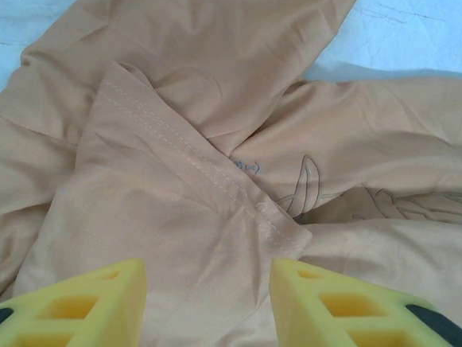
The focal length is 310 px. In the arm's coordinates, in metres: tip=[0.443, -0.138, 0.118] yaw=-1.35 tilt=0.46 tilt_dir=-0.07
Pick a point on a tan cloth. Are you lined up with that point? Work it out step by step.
Tan cloth: at (157, 131)
Where the gripper would land: (188, 225)
Offset right in the image ≈ -0.015 m
Offset up in the image ≈ 0.047 m
Image right, in the arm's axes = (cos(yaw), sin(yaw)) = (cos(-1.35), sin(-1.35)) = (0.219, -0.976)
Image up, in the arm's axes = (-sin(yaw), cos(yaw)) = (0.976, 0.219)
Move = offset right × image right + offset up × image up = -0.015 × (0.219, -0.976) + 0.047 × (0.976, 0.219) = (0.043, 0.025) m
Goal = tip + move = (0.443, -0.138) + (0.043, 0.025) = (0.486, -0.113) m
Distance to move = √(0.043² + 0.025²) = 0.050 m
Lined up (within 0.02 m)? 0.050 ≥ 0.02, so no
